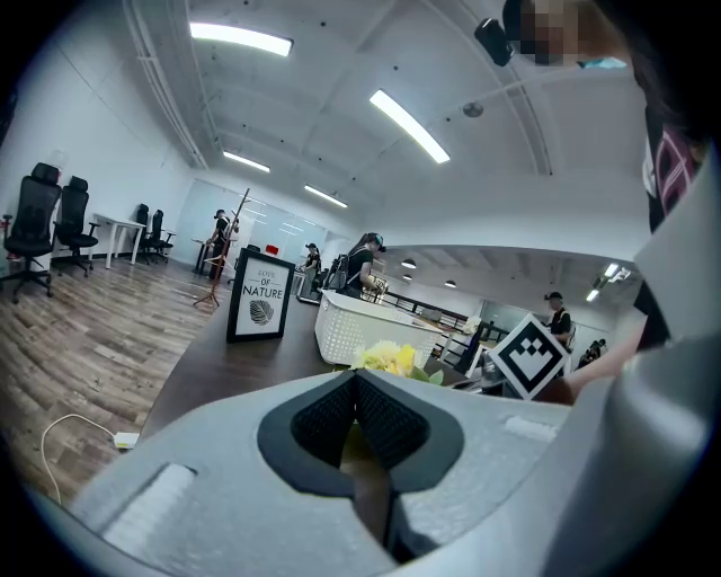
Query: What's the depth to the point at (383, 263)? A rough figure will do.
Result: Around 5.5 m.
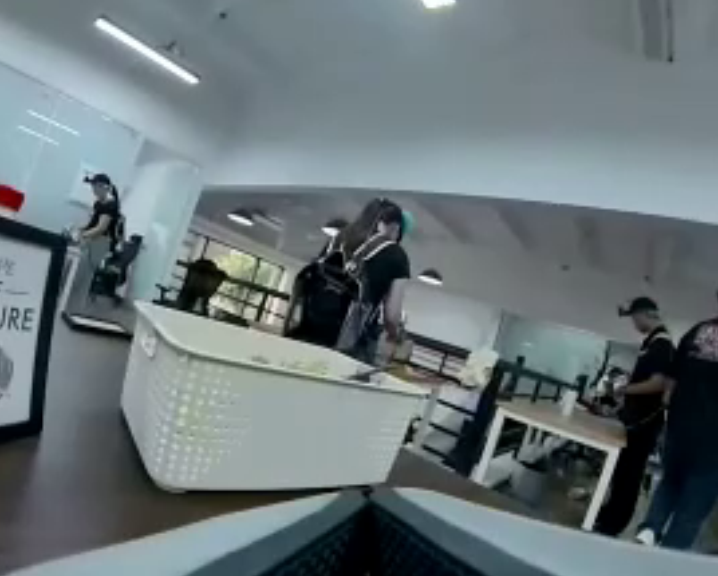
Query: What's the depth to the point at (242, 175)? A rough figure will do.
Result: Around 4.9 m.
